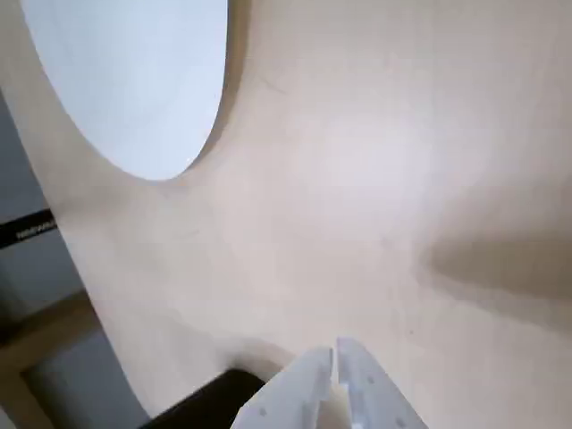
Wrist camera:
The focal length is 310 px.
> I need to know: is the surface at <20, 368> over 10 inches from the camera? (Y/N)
Y
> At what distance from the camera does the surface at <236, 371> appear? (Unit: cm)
19.8 centimetres
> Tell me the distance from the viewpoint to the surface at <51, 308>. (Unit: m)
0.646 metres
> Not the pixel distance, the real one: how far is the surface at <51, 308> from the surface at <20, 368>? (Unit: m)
0.124 metres
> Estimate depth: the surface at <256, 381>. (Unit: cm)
19.1 centimetres
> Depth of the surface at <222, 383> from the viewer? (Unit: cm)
18.9 centimetres
